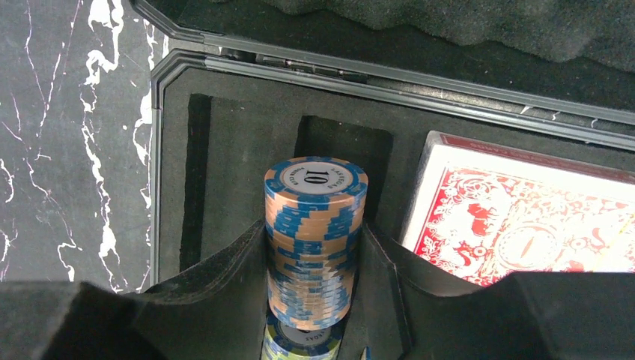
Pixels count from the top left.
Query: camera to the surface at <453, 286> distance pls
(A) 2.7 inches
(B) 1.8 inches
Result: (A)
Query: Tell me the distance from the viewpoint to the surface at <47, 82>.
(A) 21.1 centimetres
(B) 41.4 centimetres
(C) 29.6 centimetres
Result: (A)
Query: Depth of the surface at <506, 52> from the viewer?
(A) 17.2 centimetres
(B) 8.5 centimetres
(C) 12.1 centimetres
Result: (C)
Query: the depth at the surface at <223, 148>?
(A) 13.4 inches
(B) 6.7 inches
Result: (B)
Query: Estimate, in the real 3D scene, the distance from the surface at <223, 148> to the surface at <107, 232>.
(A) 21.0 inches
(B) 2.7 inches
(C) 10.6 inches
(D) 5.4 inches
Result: (D)
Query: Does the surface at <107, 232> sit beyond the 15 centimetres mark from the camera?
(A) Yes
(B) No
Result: (A)
